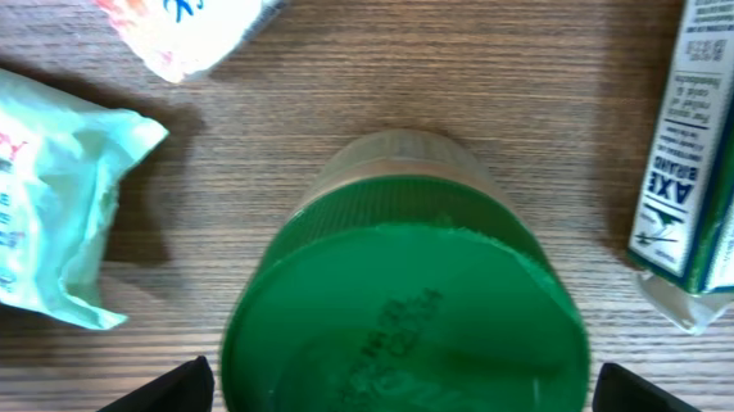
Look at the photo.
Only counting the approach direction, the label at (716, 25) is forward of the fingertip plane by 5cm.
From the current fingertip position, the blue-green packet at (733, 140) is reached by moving 9cm right, 5cm up and 4cm forward.
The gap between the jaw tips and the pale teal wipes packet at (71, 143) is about 11cm.
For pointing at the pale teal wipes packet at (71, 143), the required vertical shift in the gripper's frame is up.
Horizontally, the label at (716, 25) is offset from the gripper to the right.
